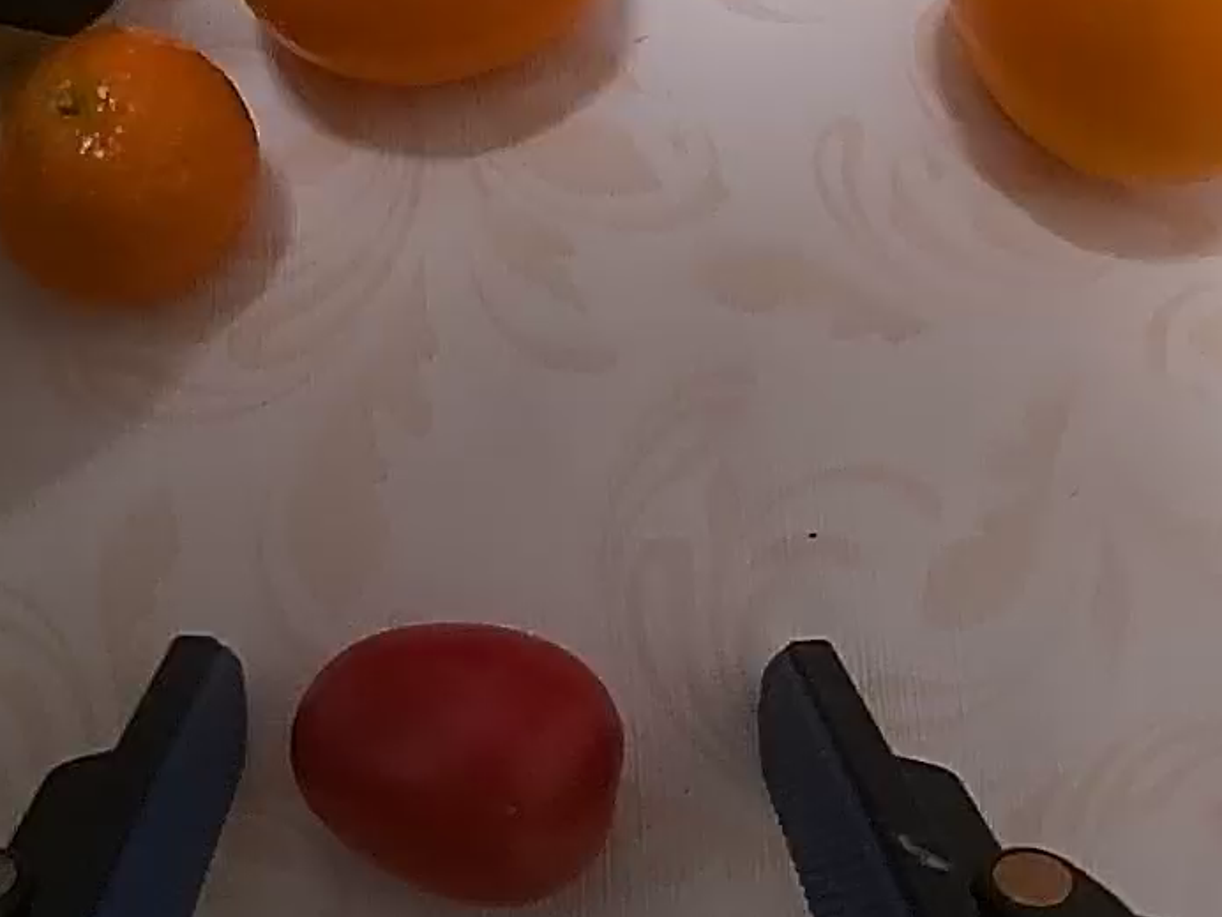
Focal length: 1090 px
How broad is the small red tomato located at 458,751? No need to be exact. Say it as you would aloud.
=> Three centimetres.
